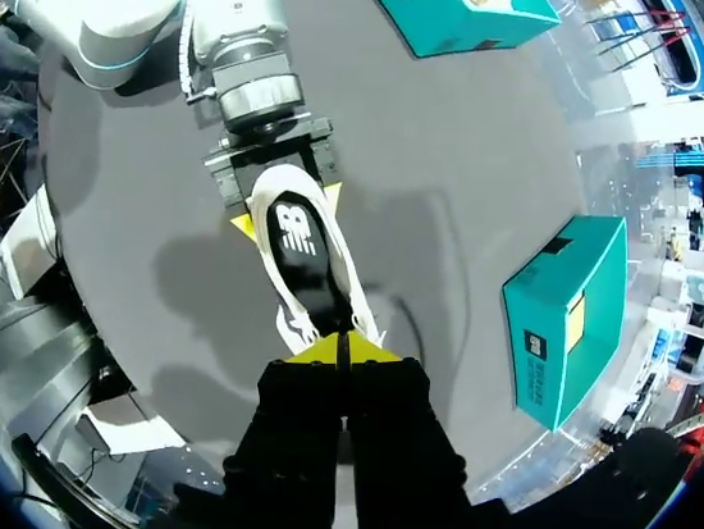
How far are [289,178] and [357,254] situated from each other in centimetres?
16.0

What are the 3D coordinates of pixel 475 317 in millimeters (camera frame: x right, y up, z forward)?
(206, -91, 416)

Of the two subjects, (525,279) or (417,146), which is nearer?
(417,146)

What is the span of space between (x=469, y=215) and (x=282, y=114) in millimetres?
306

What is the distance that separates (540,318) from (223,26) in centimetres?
53.8

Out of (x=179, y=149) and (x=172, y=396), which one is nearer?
(x=179, y=149)

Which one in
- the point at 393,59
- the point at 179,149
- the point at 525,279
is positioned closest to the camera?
the point at 179,149

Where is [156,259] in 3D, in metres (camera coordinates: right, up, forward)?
(-0.246, 0.000, 0.279)

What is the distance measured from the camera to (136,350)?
288 mm

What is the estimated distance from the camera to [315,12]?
0.262 meters

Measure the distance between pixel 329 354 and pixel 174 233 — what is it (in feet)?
0.935

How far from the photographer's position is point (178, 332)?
0.992 ft

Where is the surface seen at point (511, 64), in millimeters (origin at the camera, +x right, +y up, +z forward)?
(322, 379, 355)

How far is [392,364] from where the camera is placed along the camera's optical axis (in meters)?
0.090

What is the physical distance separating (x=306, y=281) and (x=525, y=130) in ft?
1.529

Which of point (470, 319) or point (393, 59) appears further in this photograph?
point (470, 319)

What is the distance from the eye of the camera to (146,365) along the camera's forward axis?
0.971ft

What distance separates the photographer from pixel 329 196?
10.94 inches

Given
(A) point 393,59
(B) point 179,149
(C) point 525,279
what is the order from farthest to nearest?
(C) point 525,279, (A) point 393,59, (B) point 179,149

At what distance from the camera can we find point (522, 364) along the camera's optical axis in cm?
44.0

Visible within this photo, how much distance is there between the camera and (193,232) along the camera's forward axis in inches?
11.31

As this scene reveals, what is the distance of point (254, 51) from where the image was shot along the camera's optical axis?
0.170 m

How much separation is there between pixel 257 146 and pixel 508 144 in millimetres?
403
